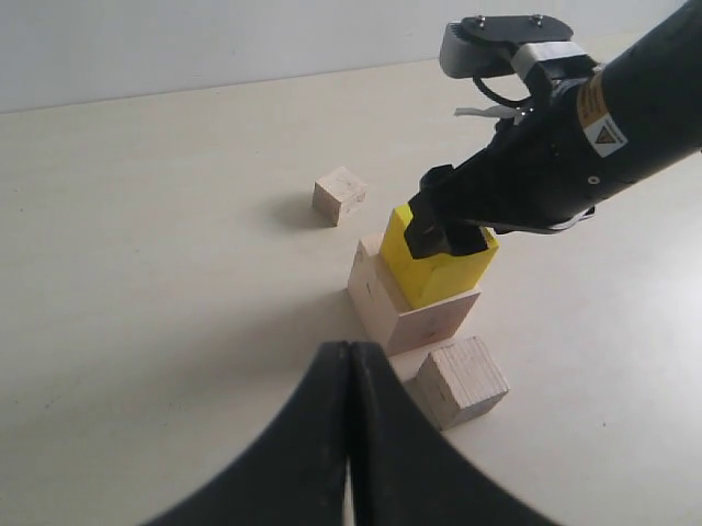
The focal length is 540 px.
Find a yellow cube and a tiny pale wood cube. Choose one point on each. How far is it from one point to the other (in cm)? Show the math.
Yellow cube: pixel (430, 279), depth ≈ 39.6 cm
Tiny pale wood cube: pixel (340, 191), depth ≈ 55.2 cm
Difference across the image ≈ 10.5 cm
Depth difference = 55.2 − 39.6 = 15.6 cm
Distance = √(difference across the image² + depth difference²) = √(10.5² + 15.6²) = 18.8 cm
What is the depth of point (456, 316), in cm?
47.0
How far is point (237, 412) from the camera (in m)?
0.434
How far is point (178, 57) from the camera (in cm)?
63.5
